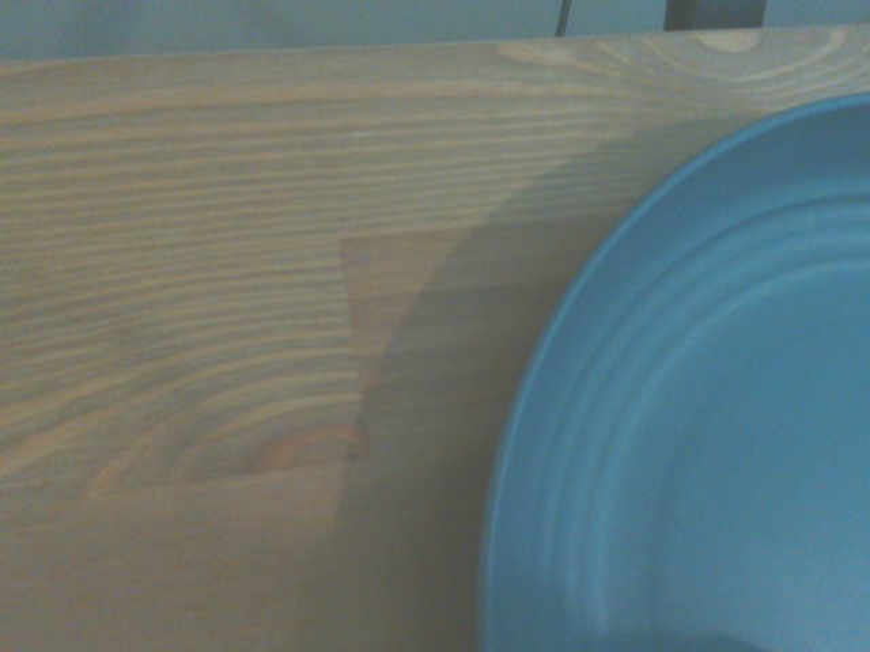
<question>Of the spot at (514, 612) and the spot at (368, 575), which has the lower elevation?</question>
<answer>the spot at (368, 575)</answer>
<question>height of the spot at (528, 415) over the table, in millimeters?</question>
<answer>26 millimeters</answer>
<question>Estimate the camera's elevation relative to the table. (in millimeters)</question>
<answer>157 millimeters</answer>
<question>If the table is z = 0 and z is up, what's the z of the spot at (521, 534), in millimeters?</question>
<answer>19 millimeters</answer>
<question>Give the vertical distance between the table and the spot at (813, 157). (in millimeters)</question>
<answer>19 millimeters</answer>
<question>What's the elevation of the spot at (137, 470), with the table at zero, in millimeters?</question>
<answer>0 millimeters</answer>
